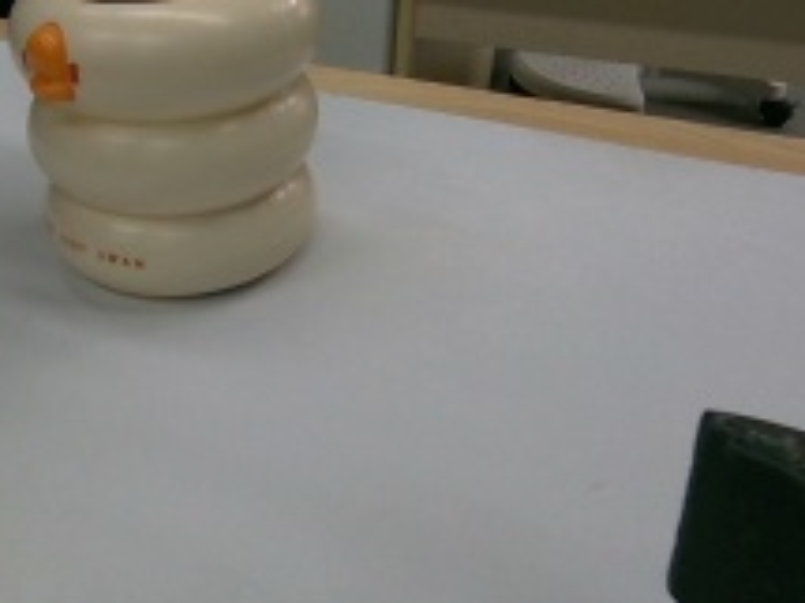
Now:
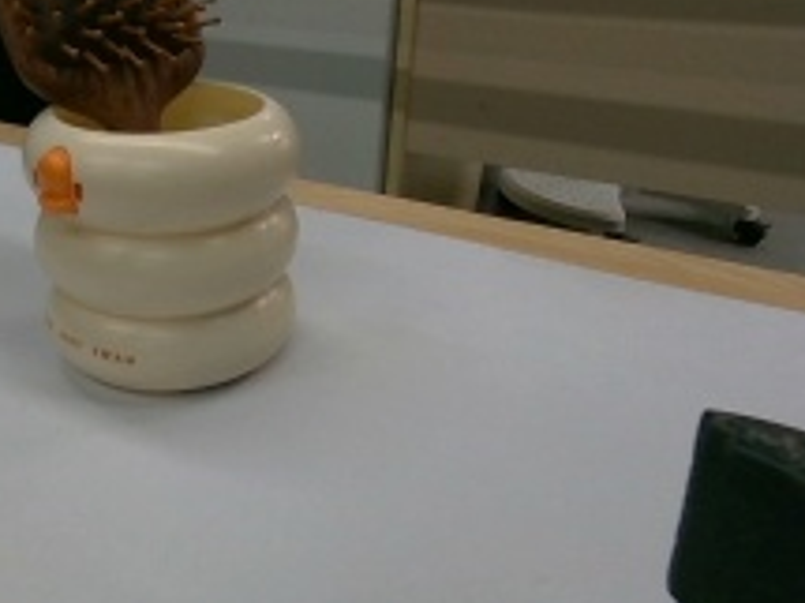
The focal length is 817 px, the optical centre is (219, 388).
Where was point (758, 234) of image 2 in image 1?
[784, 114]
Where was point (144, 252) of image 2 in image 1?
[150, 141]
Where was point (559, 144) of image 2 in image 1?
[578, 22]
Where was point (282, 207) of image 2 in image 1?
[300, 87]
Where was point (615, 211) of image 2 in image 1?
[634, 94]
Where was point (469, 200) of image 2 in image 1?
[483, 84]
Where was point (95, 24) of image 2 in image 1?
out of view
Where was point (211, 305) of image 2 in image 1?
[226, 198]
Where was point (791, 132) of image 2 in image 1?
out of view
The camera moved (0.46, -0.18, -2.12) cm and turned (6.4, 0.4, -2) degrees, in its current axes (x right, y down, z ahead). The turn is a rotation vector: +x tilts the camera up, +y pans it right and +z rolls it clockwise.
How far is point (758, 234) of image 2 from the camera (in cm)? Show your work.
Same point in image 1: (784, 114)
Lens distortion: small
Corrected for the turn = (784, 114) rotated by (-6.4, -0.4, 2) degrees = (767, 232)
Disparity in x = 767 - 758 = 9 px, too small to triangulate
Estimated depth ≈ 188.4 cm
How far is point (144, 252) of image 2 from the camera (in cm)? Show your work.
Same point in image 1: (150, 141)
Lens distortion: small
Corrected for the turn = (150, 141) rotated by (-6.4, -0.4, 2) degrees = (153, 235)
Disparity in y = 235 - 252 = -17 px
Pixels from centre = 235 - 388 = -153 px
Depth = (focal length · move down - pixels from centre · move ahead) / disparity = (817 · (-0.18) - (-153) · (-2.12)) / (-17) = (-147.06 - 324.36) / (-17) = -471.42 / (-17) = 27.7 cm
